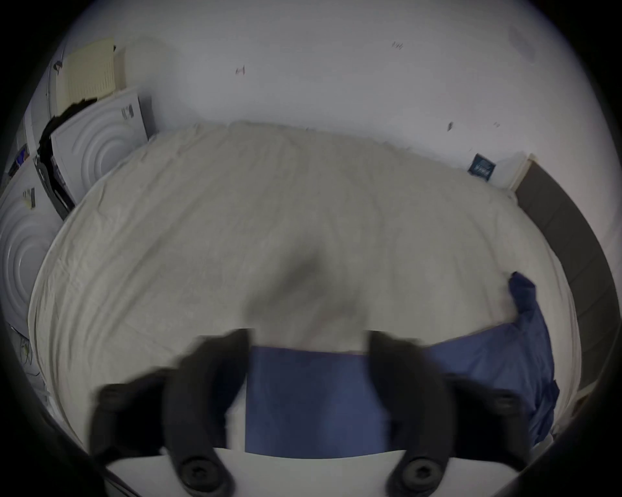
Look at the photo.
Q1. Find which of the spot at (404, 99) and the spot at (331, 225) lies farther from the camera.
A1. The spot at (404, 99).

Q2. What's the z-distance of the spot at (458, 143) from the camera in centimetres?
A2. Around 60.7 centimetres.

Q3. Compute the depth of the spot at (289, 132) in camera coordinates. I need it in centimetres.
A3. Around 56.1 centimetres.

Q4. At what distance from the camera does the spot at (459, 316) appear in centimetres?
A4. Around 19.6 centimetres.

Q5. From the camera's point of view, is the spot at (331, 295) more than 40 centimetres away? (yes/no)
A5. No.

Q6. How far is the spot at (427, 300) from me, looking through this camera in centimetres?
A6. Around 20.8 centimetres.

